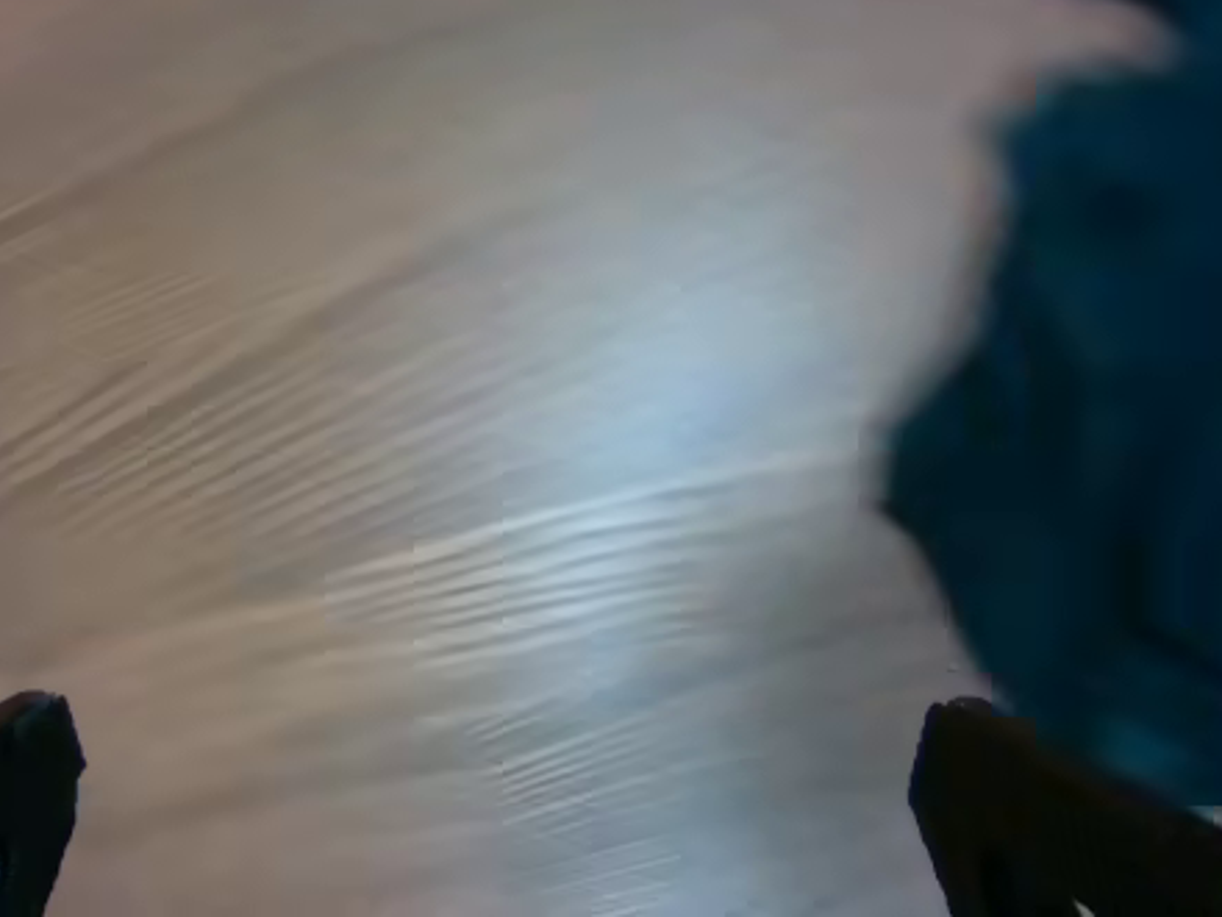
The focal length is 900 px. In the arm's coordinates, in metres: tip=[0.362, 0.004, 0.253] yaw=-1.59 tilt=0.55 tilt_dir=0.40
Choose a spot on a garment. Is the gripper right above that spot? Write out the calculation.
Garment: pixel (1142, 473)
Going straight down, the gripper lands at: (663, 548)
Error right in the picture ≈ 0.165 m
Error up in the picture ≈ 0.029 m
Picture right, in the arm's axes = (cos(yaw), sin(yaw)) = (cos(-1.59), sin(-1.59)) = (-0.019, -1.000)
Picture up, in the arm's axes = (-sin(yaw), cos(yaw)) = (1.000, -0.019)
Move = error right · picture right + error up · picture up = 0.165 · (-0.019, -1.000) + 0.029 · (1.000, -0.019) = (0.026, -0.166) m
New position = tip + move = (0.362, 0.004) + (0.026, -0.166) = (0.388, -0.162) m
Distance to move = √(0.026² + (-0.166)²) = 0.168 m
Lined up (within 0.02 m)? 0.168 ≥ 0.02, so no
